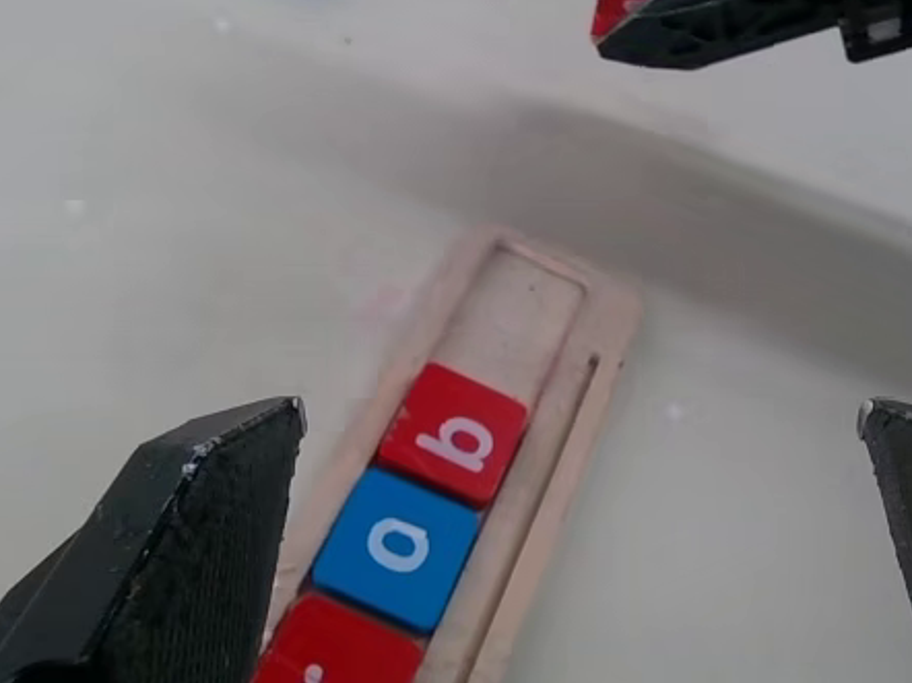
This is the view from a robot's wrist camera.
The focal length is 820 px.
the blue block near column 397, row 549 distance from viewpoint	192 millimeters.
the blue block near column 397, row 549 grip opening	32 millimeters.
